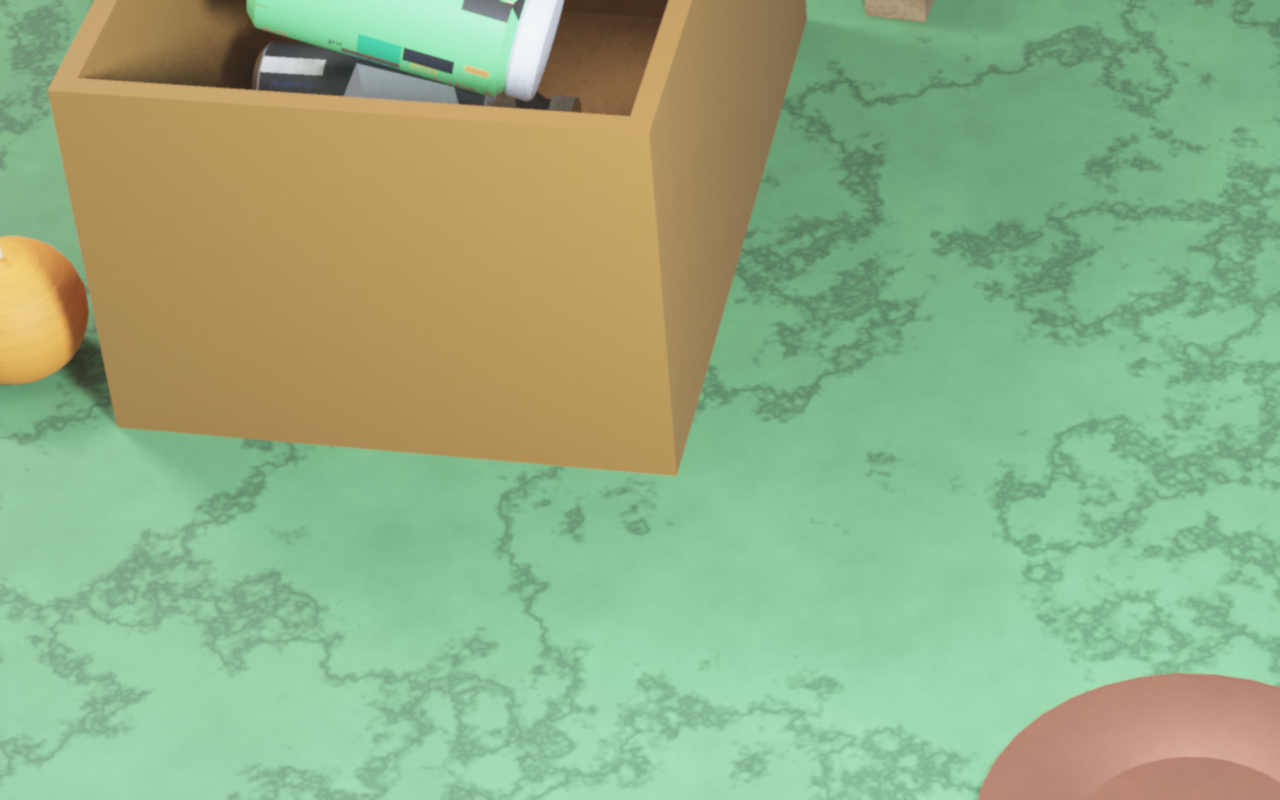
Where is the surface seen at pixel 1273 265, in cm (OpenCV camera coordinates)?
(33.9, -7.2, 206.9)

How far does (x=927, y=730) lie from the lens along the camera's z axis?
1.83m

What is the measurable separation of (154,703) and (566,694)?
0.20m

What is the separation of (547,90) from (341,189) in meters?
0.35

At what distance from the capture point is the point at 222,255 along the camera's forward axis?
193.6cm

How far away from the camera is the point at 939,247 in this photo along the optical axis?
2.10 m

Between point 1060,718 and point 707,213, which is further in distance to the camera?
point 707,213

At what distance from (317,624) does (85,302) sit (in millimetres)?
252

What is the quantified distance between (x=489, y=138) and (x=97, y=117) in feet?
0.65

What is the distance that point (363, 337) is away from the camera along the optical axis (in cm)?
195.4

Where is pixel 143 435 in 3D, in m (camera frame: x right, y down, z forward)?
(-0.260, 0.019, 2.025)

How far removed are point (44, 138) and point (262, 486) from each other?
34.2 cm

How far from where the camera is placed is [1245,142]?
2.15 m

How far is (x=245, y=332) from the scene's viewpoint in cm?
196.8

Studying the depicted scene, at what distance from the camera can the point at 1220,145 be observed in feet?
7.05

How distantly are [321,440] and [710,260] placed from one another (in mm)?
223

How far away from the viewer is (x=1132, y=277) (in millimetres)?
2069

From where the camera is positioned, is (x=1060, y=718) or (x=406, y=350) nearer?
(x=1060, y=718)

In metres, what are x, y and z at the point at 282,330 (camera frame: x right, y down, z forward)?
(-0.181, -0.035, 1.962)

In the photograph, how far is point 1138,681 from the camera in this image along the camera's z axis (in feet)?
5.98
